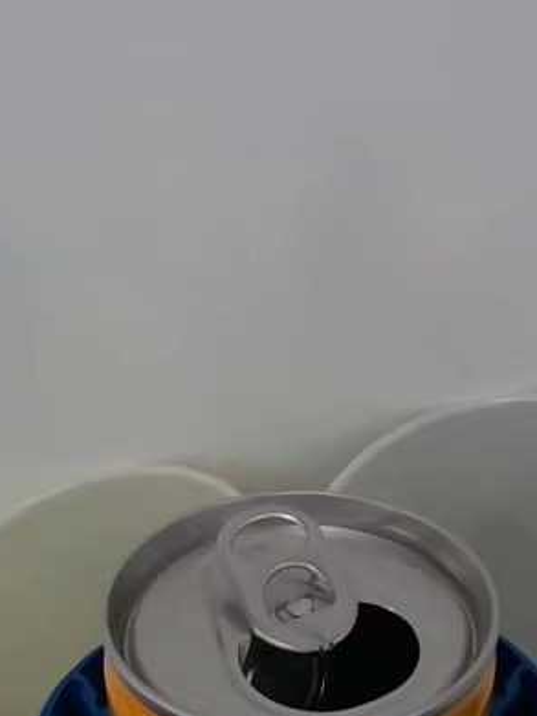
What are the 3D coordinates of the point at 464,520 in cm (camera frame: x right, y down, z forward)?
(11.1, 9.2, 39.9)

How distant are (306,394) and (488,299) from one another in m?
0.104

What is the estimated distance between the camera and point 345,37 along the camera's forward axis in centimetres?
28.7

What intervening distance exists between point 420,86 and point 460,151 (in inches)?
1.27

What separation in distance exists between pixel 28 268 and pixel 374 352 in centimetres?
17.2

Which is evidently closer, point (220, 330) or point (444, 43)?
point (444, 43)

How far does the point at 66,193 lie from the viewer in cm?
32.4

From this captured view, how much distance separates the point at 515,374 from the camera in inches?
14.58

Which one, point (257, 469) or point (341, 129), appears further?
point (257, 469)

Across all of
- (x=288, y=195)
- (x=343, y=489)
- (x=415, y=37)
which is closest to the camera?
(x=415, y=37)

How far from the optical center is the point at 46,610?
0.425 meters

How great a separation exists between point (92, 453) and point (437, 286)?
0.690 ft

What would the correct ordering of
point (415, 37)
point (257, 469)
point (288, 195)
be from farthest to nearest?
point (257, 469) → point (288, 195) → point (415, 37)

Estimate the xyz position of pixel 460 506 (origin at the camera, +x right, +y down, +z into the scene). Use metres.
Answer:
(0.107, 0.083, 0.394)

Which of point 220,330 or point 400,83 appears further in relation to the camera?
point 220,330

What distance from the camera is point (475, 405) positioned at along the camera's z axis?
1.240 feet

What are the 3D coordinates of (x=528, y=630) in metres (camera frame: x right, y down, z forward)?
(0.165, 0.174, 0.441)

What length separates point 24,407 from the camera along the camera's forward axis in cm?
39.0

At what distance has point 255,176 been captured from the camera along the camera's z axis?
1.039 feet

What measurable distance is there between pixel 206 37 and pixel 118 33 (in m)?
0.035

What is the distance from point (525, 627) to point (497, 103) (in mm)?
317

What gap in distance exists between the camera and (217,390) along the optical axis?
38.2 centimetres

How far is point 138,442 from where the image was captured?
404 mm
